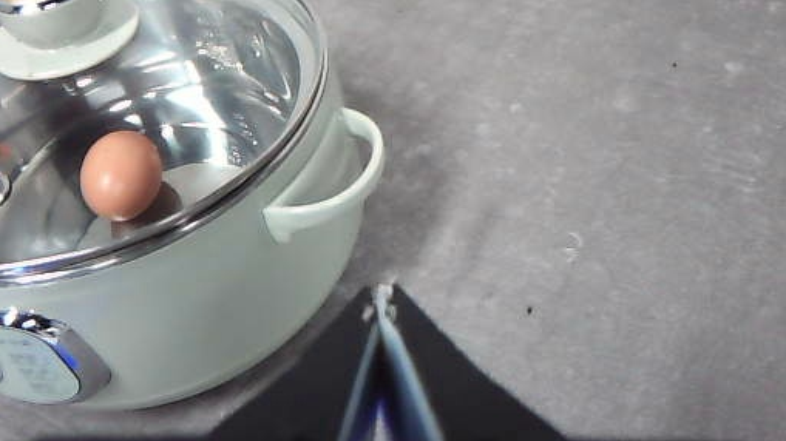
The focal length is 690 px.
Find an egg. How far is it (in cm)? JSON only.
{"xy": [124, 176], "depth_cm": 38.0}
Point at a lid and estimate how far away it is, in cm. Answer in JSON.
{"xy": [186, 63], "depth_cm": 43.6}
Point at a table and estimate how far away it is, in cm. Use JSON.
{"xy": [678, 110], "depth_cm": 47.9}
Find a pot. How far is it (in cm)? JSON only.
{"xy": [186, 295], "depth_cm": 30.3}
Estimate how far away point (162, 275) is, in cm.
29.0
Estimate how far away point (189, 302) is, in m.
0.306
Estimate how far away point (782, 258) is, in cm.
39.3
